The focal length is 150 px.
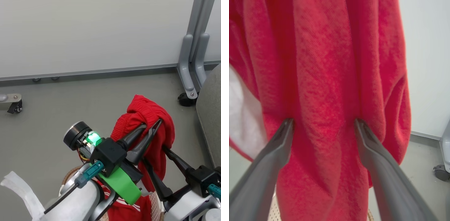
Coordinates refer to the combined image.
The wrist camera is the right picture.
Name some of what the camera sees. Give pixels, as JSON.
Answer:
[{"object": "hanging cloth", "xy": [324, 77]}]

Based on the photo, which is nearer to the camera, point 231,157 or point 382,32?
point 382,32

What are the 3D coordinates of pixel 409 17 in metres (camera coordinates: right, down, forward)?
(0.265, -0.356, 0.602)

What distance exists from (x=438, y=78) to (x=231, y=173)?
98.7 cm

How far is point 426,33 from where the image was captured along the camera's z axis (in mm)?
610

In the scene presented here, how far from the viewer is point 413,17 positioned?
0.599 m

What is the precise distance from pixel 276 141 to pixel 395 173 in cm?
6.3

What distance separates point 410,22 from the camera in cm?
60.8

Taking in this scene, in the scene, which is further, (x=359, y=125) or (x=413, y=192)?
(x=359, y=125)

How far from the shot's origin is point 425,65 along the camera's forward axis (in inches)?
25.93

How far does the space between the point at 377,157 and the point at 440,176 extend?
28.69 inches

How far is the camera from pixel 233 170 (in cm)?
63.6

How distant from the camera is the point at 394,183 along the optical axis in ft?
0.226

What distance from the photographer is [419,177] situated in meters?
0.663

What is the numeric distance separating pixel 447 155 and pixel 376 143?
0.745 metres

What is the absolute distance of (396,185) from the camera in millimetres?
67

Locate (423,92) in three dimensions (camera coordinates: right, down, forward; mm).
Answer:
(364, -77, 712)

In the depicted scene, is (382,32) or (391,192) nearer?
(391,192)
